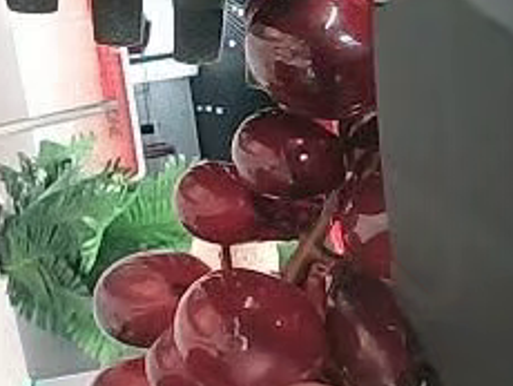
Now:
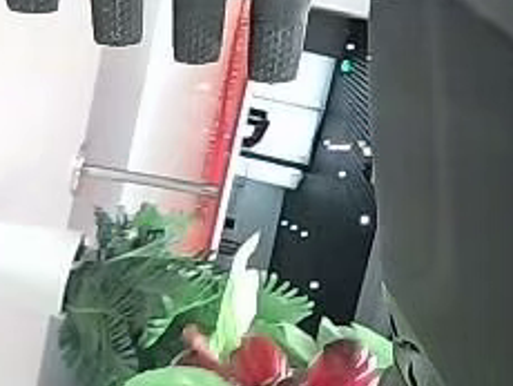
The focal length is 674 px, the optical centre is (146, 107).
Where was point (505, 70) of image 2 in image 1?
on the gripper
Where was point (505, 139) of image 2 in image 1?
on the gripper
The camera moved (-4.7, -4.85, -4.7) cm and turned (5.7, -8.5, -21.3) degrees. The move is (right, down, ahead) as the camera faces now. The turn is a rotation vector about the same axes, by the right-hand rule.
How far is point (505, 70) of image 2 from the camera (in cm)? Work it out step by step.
In image 1: it moves with the camera, so can't triangulate
Depth by eye ≈ 6.5 cm
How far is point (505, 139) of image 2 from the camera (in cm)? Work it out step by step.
In image 1: it moves with the camera, so can't triangulate
Depth by eye ≈ 6.6 cm
